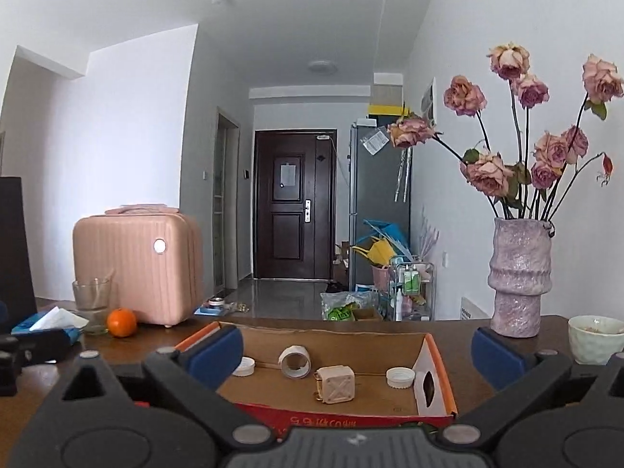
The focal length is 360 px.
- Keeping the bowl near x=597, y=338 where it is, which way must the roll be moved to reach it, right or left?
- Right.
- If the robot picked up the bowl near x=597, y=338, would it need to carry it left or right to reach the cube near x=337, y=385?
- Left.
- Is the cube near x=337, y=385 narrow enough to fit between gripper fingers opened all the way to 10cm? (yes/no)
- Yes.
